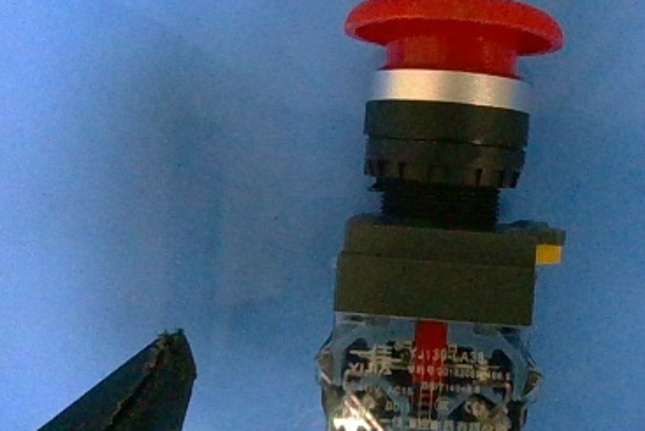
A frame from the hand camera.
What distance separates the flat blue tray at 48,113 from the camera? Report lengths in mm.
~146 mm
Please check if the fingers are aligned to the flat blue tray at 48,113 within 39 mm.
no
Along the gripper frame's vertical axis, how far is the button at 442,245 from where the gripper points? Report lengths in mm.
5 mm up
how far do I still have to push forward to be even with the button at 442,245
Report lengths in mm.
~17 mm
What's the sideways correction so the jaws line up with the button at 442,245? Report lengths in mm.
2 mm left
